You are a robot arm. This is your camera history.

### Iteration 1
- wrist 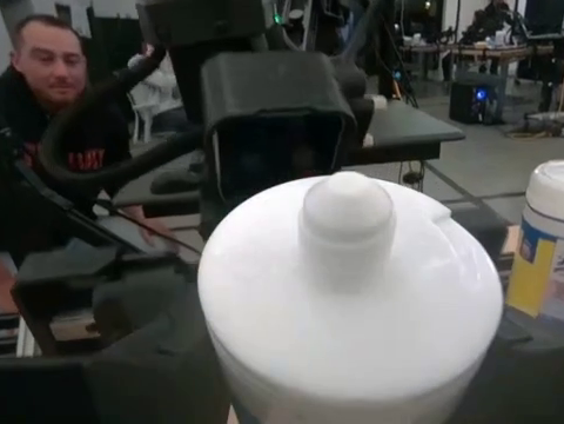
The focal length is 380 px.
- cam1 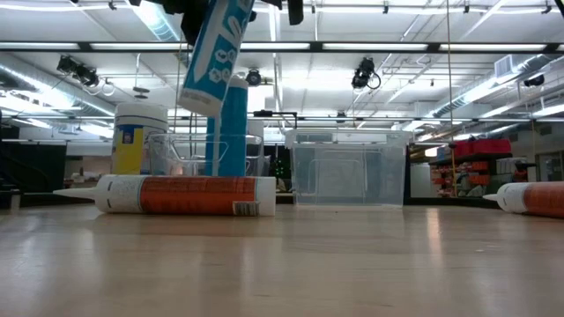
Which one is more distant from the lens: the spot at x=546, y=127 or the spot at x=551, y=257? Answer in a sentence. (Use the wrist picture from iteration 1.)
Of the spot at x=546, y=127 and the spot at x=551, y=257, the more distant from the viewpoint is the spot at x=546, y=127.

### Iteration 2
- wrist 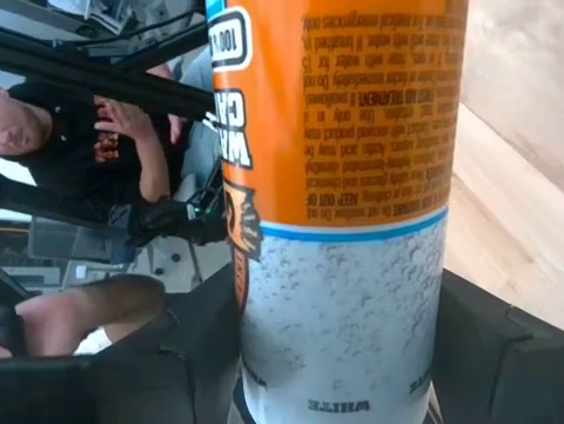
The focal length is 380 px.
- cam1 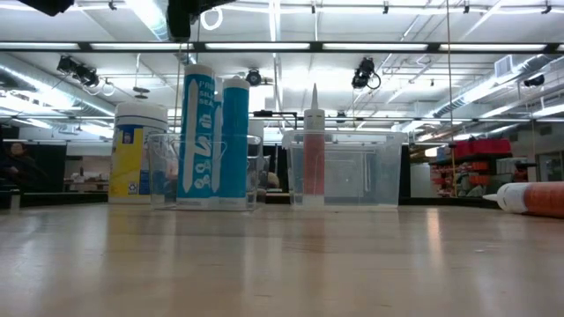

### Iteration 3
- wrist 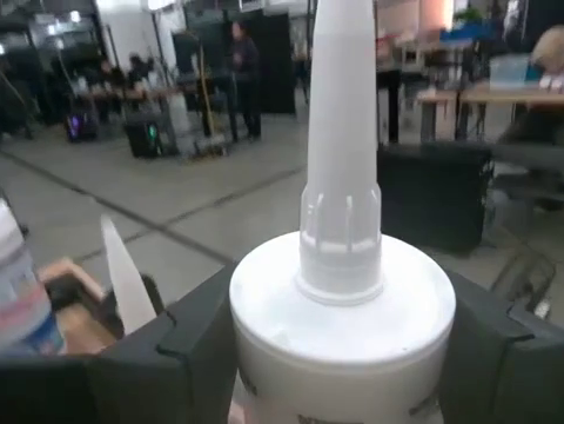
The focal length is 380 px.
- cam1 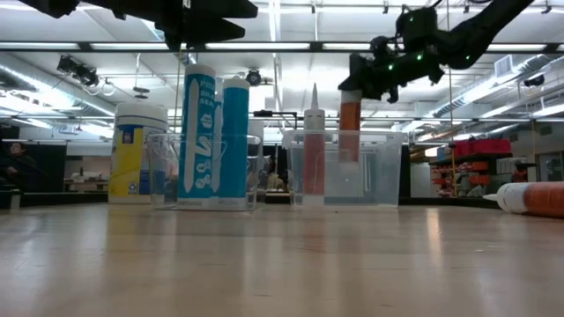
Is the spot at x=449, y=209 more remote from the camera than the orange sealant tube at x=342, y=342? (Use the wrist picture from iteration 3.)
Yep
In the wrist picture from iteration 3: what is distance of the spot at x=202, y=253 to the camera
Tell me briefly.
The scene depth at the spot at x=202, y=253 is 252.4 cm.
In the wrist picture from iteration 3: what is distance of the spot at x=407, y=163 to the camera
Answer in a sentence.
The distance from the camera to the spot at x=407, y=163 is 215.4 cm.
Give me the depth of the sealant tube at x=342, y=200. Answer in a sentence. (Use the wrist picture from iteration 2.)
Along the camera's viewing axis, the sealant tube at x=342, y=200 is 6.5 cm out.
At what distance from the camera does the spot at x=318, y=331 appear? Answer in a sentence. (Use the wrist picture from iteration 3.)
The distance from the camera to the spot at x=318, y=331 is 6.8 cm.
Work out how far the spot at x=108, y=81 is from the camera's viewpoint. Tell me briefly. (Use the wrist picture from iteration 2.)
The spot at x=108, y=81 sits 44.7 cm from the camera.
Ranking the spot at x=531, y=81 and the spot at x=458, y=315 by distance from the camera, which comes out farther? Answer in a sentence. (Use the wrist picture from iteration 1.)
Out of the spot at x=531, y=81 and the spot at x=458, y=315, the one further from the camera is the spot at x=531, y=81.
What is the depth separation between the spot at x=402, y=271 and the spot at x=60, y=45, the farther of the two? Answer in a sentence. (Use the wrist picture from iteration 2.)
From the viewpoint, the spot at x=60, y=45 is farther than the spot at x=402, y=271 by approximately 34.1 cm.
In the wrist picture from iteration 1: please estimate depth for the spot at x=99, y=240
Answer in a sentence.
Looking through the camera, the spot at x=99, y=240 is about 46.4 cm away.
